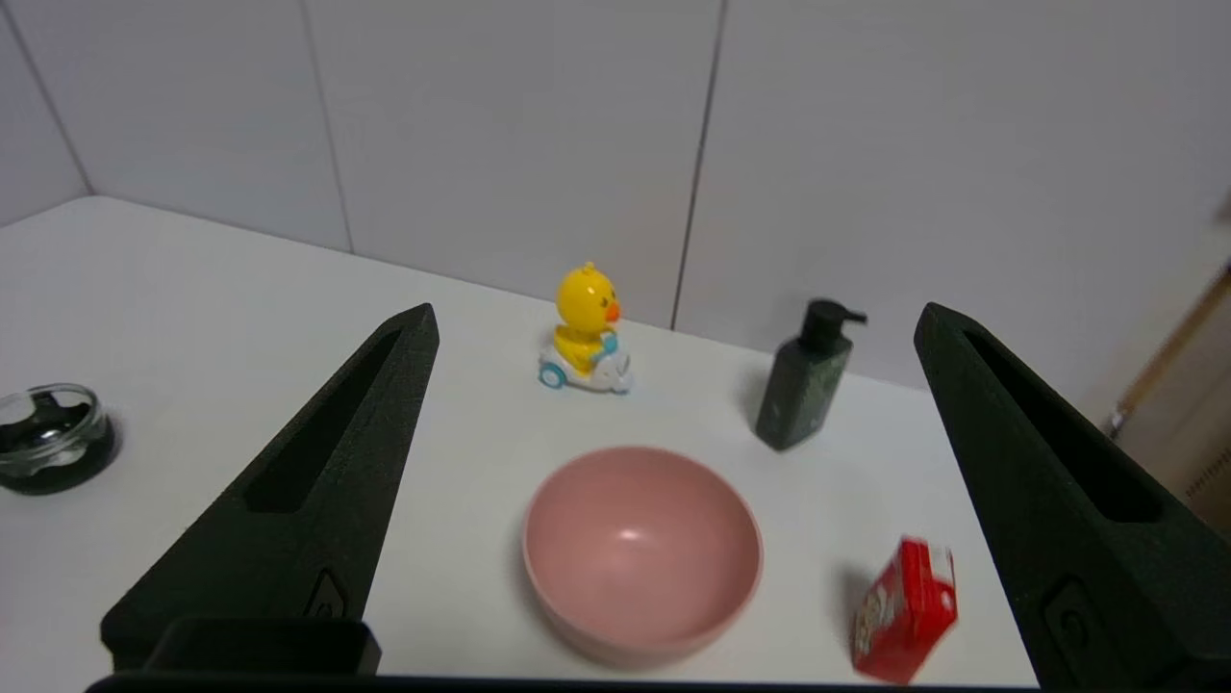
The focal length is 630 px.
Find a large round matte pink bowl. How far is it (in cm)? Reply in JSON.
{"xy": [642, 537], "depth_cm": 45.1}
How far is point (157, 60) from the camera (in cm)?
67.1
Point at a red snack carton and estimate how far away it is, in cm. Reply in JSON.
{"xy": [908, 609], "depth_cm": 34.4}
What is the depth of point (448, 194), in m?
0.669
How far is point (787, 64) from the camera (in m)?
0.498
